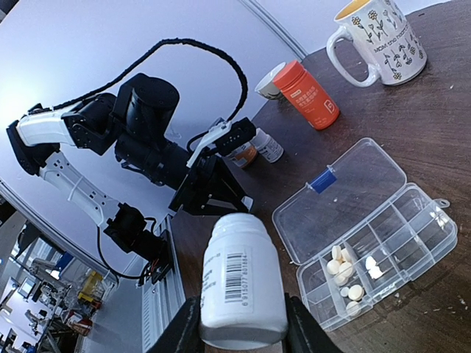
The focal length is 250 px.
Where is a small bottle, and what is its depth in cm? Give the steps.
Pixel: (263, 143)
Edges: (259, 152), (273, 138)
Apparent span = sqrt((273 - 259)**2 + (152 - 138)**2) = 20 px
Physical span ~ 3.4 cm
Distance = focal length * physical span / apparent span = 250 * 3.4 / 20 = 42.5 cm
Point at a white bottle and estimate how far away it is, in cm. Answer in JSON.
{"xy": [243, 296], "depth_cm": 7.4}
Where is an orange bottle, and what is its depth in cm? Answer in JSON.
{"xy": [296, 84], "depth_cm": 33.4}
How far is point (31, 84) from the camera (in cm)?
55.6
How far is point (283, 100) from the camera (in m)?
0.628
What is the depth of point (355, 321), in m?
0.148
